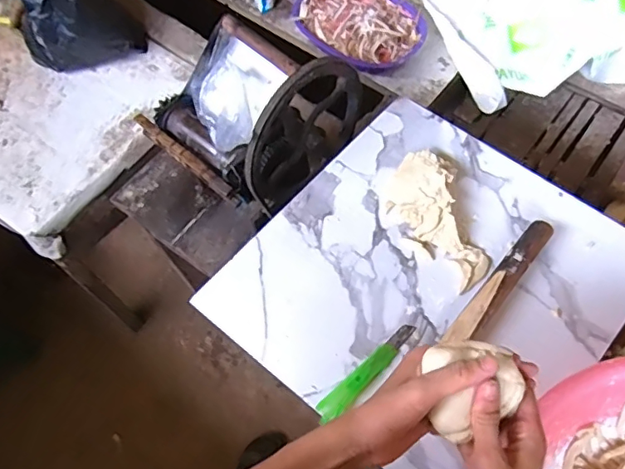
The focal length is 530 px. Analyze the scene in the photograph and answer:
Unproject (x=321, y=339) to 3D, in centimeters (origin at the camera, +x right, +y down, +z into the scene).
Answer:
(1.4, 14.8, 71.9)

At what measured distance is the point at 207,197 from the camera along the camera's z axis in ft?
3.67

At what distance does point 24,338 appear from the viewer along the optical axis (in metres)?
1.70

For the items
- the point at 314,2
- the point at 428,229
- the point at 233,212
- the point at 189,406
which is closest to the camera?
the point at 428,229

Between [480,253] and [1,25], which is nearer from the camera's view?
[480,253]

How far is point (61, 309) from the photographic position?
5.627ft

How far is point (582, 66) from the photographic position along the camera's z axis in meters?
1.12

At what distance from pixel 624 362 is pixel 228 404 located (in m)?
1.14

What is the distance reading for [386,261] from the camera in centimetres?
76.4

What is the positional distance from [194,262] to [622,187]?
96.6cm

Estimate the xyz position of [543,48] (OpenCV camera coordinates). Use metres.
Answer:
(0.487, -0.386, 1.109)

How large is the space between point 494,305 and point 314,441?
374 millimetres

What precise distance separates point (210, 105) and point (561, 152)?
0.89 m

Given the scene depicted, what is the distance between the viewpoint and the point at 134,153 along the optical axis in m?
1.25

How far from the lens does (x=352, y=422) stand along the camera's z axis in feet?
1.33

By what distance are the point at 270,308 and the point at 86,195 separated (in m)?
0.64

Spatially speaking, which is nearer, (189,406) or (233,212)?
(233,212)

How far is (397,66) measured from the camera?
119.7 cm

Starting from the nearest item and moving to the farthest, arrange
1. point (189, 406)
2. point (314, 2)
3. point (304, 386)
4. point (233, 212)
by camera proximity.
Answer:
point (304, 386)
point (233, 212)
point (314, 2)
point (189, 406)

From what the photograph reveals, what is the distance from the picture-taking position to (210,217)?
1.10 m

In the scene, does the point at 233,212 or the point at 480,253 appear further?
the point at 233,212

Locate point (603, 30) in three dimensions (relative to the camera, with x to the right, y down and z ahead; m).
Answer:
(0.589, -0.408, 1.060)

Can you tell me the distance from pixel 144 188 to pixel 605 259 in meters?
0.90
